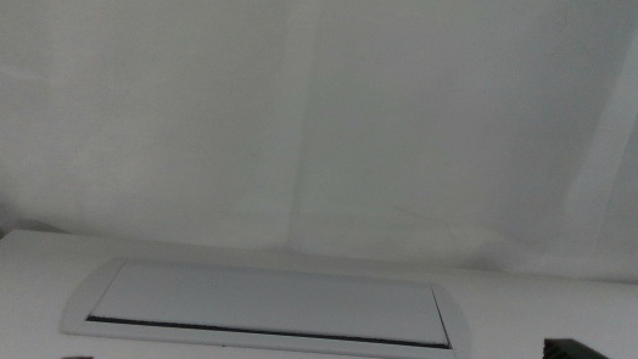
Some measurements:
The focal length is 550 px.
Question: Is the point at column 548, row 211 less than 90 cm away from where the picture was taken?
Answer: yep

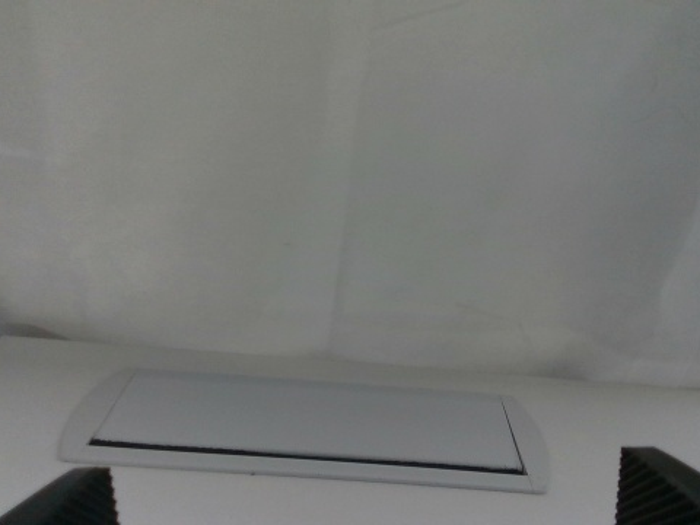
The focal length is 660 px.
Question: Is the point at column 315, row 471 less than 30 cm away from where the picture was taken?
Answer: nope

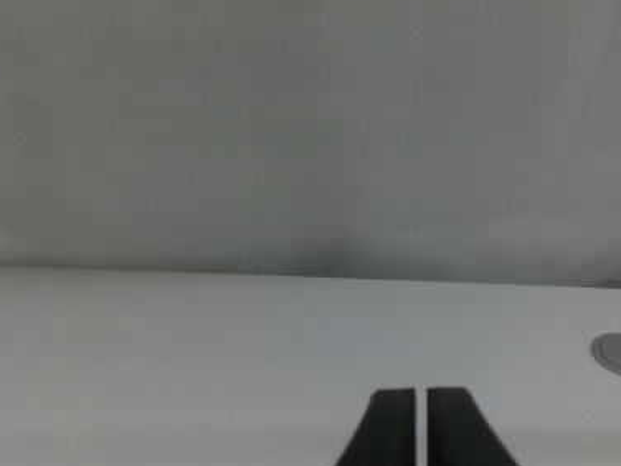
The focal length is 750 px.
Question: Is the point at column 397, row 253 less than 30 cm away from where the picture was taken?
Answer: nope

